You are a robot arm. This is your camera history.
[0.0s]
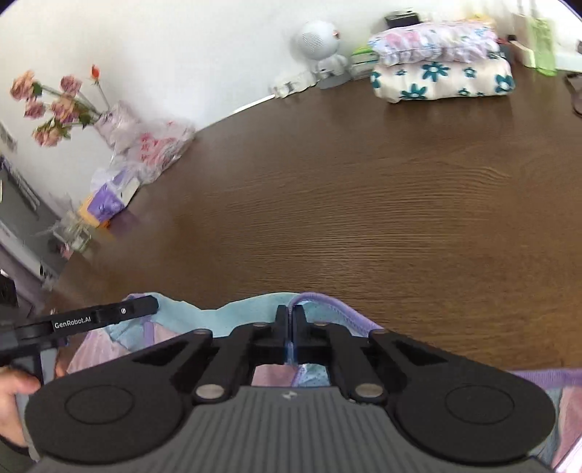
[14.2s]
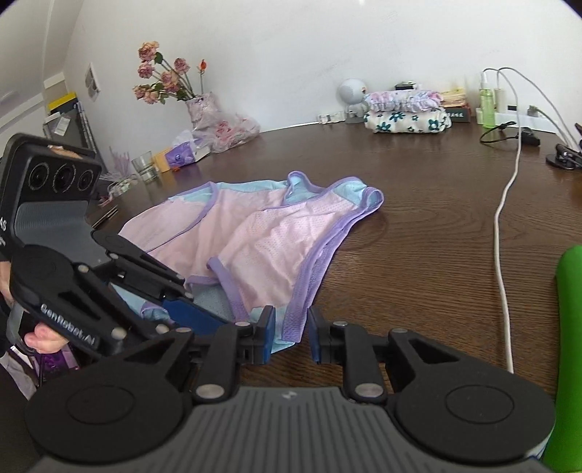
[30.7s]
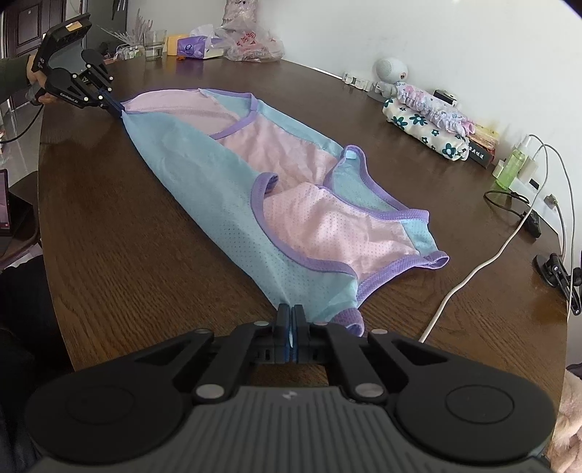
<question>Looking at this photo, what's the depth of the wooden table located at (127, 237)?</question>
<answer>192 millimetres</answer>
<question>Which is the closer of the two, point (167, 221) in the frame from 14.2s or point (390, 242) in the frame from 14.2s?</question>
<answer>point (390, 242) in the frame from 14.2s</answer>
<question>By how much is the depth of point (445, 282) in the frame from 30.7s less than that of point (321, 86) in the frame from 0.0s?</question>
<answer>226 millimetres</answer>
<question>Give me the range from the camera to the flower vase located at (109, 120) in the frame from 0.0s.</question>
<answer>637 millimetres</answer>
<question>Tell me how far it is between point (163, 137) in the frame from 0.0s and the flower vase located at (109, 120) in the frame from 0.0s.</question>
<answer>244 millimetres</answer>
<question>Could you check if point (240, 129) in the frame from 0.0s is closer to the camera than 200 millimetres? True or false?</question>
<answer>false</answer>
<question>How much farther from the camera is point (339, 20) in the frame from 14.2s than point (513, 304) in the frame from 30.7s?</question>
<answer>369 millimetres</answer>
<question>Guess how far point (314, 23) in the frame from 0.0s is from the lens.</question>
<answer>357 millimetres</answer>
